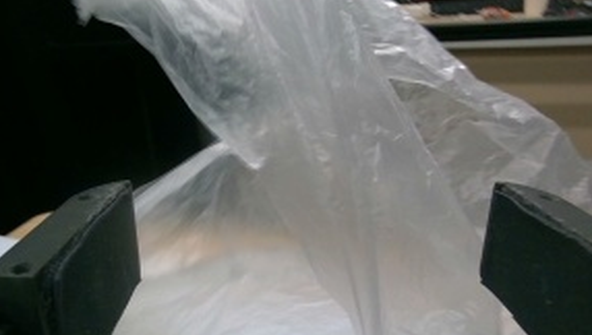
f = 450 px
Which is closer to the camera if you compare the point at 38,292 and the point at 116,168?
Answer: The point at 38,292
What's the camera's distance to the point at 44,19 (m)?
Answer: 1.36 m
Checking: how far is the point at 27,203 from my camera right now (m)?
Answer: 1.43 m
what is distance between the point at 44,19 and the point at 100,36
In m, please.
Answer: 0.17 m
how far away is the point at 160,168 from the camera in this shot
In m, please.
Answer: 1.52 m
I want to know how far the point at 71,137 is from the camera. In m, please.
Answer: 1.47 m
